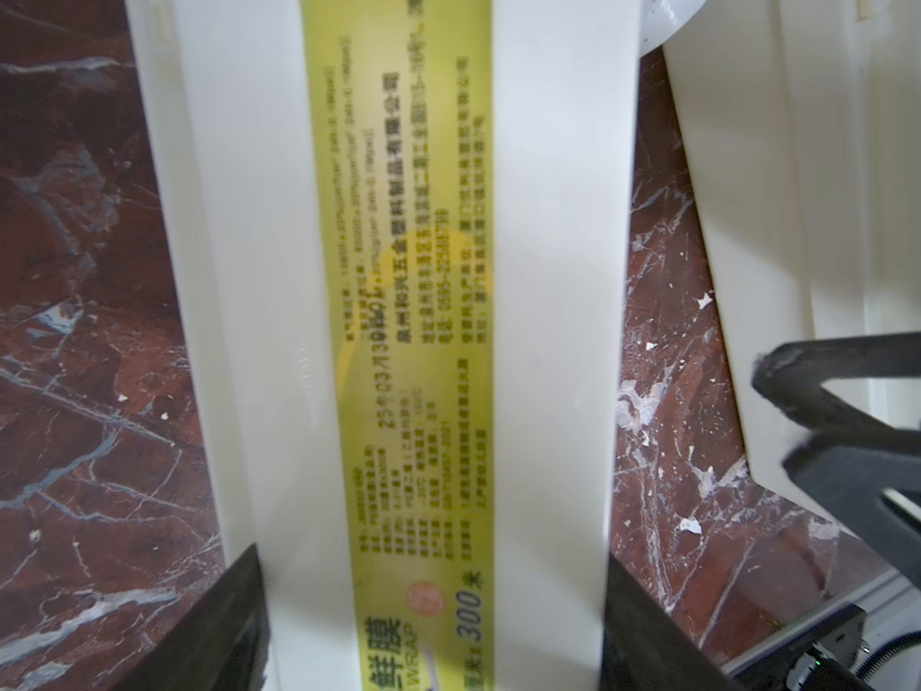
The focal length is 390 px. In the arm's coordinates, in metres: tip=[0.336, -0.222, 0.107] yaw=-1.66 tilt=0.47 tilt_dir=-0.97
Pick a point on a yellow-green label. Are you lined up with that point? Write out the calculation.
Yellow-green label: pixel (398, 56)
Going straight down, the gripper lands at: (428, 562)
Gap right in the image ≈ -0.010 m
Gap up in the image ≈ 0.098 m
Image right, in the arm's axes = (cos(yaw), sin(yaw)) = (cos(-1.66), sin(-1.66)) = (-0.089, -0.996)
Image up, in the arm's axes = (-sin(yaw), cos(yaw)) = (0.996, -0.089)
Move = gap right × image right + gap up × image up = -0.010 × (-0.089, -0.996) + 0.098 × (0.996, -0.089) = (0.098, 0.001) m
Goal = tip + move = (0.336, -0.222) + (0.098, 0.001) = (0.434, -0.221) m
Length of the move = √(0.098² + 0.001²) = 0.098 m
Lined up (within 0.02 m)? 0.098 ≥ 0.02, so no
